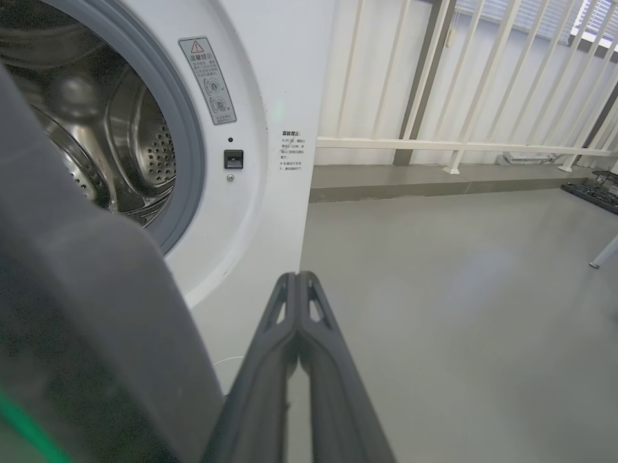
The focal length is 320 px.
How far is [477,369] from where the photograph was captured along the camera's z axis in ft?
2.259

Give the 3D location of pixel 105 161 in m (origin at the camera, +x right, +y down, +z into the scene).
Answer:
(-0.375, -0.129, 0.574)

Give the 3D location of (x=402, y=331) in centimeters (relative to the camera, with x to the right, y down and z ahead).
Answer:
(21.9, 23.7, 75.5)

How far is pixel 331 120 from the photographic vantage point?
130.4 centimetres

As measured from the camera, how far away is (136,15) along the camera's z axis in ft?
0.781

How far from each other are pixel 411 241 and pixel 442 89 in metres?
0.728

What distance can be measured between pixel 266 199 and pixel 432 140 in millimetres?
1354

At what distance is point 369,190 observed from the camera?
138.7 cm

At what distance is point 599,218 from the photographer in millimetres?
1501

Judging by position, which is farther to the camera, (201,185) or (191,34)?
(201,185)

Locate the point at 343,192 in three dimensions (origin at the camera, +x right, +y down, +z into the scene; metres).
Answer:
(0.146, -0.162, 1.350)

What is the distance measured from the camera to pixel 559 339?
2.610 ft

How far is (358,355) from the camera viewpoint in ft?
2.229

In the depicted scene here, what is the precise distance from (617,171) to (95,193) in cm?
274.5

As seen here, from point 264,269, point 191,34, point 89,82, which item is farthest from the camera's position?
point 89,82

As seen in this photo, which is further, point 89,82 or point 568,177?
point 568,177

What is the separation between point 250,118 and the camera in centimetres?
31.7

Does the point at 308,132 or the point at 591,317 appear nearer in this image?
the point at 308,132

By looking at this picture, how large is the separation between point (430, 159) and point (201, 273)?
1507 millimetres

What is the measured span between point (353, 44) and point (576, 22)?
3.370ft

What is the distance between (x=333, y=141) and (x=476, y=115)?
675 millimetres

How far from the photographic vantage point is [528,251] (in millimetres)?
1157

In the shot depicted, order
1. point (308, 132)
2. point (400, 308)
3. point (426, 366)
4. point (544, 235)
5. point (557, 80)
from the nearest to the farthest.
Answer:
point (308, 132) < point (426, 366) < point (400, 308) < point (544, 235) < point (557, 80)
